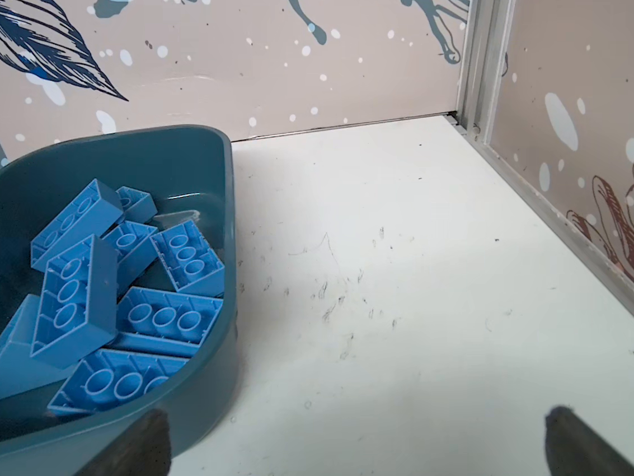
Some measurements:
Operator: How wide is the blue oblong lego @ (78, 301) where the fingers would close on it?
Robot: My estimate is 0.044 metres.
Operator: The blue oblong lego @ (78, 301) length?
Robot: Approximately 0.070 metres.
Operator: What distance is the blue oblong lego @ (78, 301) from the camera at?
Robot: 0.208 metres, roughly.
